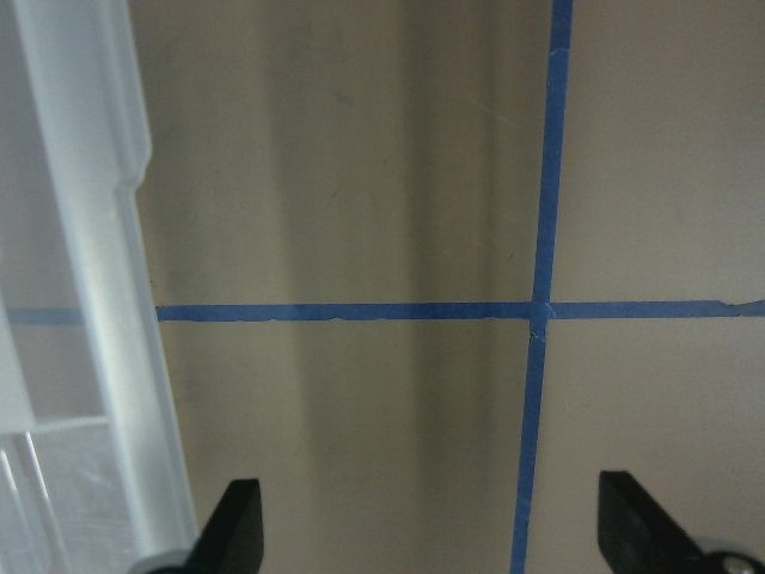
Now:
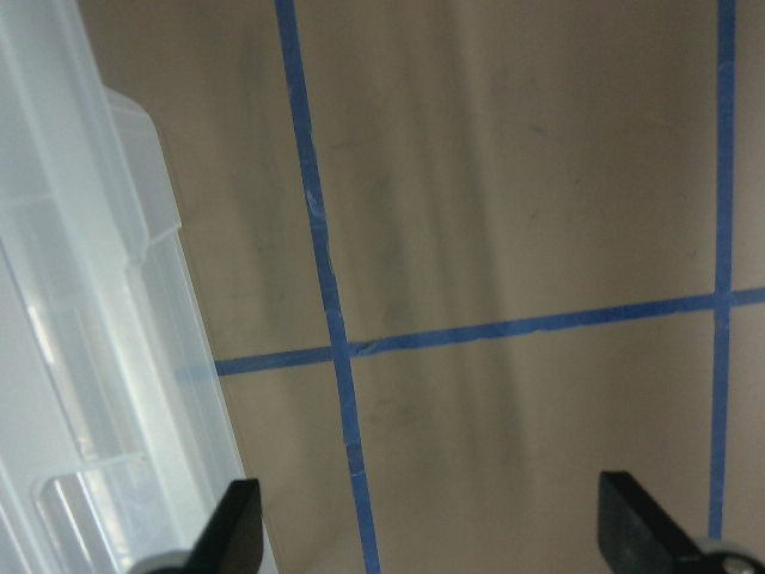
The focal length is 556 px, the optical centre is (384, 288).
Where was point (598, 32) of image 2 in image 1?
out of view
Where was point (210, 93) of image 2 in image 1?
out of view
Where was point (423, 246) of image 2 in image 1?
[212, 212]
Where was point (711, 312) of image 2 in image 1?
[527, 322]
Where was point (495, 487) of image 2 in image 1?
[287, 477]
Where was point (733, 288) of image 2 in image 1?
[552, 300]
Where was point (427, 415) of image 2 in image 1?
[214, 395]
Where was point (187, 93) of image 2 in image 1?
out of view
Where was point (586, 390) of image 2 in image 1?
[387, 388]
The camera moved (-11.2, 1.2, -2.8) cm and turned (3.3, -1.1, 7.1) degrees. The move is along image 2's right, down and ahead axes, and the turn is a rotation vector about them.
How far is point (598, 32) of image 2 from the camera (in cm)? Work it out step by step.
Same point in image 1: out of view, so can't triangulate
Depth by eye ≈ 29.8 cm
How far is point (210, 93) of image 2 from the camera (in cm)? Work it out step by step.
Same point in image 1: out of view, so can't triangulate
Depth by eye ≈ 29.9 cm
